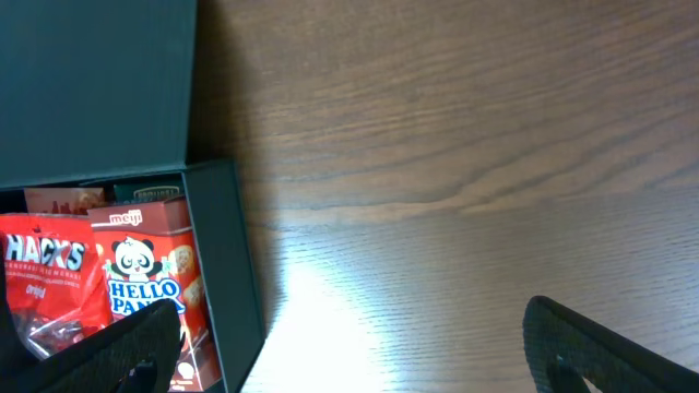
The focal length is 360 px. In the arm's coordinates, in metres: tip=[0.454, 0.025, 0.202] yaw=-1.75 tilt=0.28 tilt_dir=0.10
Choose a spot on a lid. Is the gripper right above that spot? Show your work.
Lid: pixel (98, 55)
Where the gripper would land: (367, 195)
Error right in the image ≈ -0.199 m
Error up in the image ≈ 0.110 m
Image right, in the arm's axes = (cos(yaw), sin(yaw)) = (cos(-1.75), sin(-1.75)) = (-0.178, -0.984)
Image up, in the arm's axes = (-sin(yaw), cos(yaw)) = (0.984, -0.178)
Move = error right * image right + error up * image up = -0.199 * (-0.178, -0.984) + 0.110 * (0.984, -0.178) = (0.144, 0.176) m
New position = tip + move = (0.454, 0.025) + (0.144, 0.176) = (0.598, 0.201) m
Distance to move = sqrt(0.144^2 + 0.176^2) = 0.227 m
Lined up (within 0.02 m)? 0.227 >= 0.02, so no
